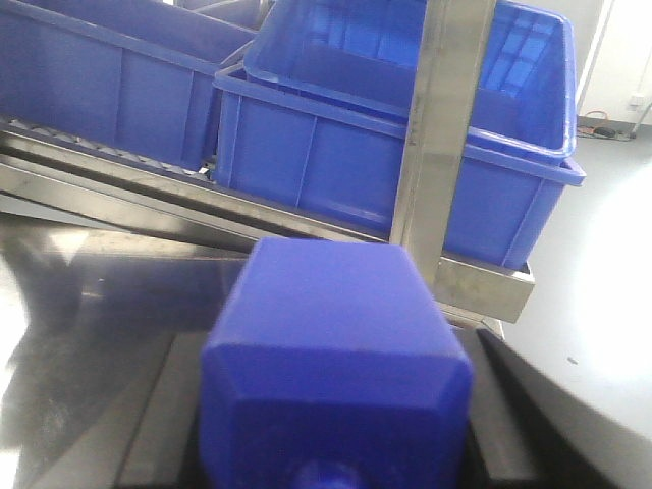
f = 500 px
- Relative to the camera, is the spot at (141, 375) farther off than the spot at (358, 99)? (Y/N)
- N.
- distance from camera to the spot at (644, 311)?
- 1982 mm.
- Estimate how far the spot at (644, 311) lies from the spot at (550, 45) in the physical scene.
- 1600 mm.
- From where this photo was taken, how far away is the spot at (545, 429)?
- 76 mm.
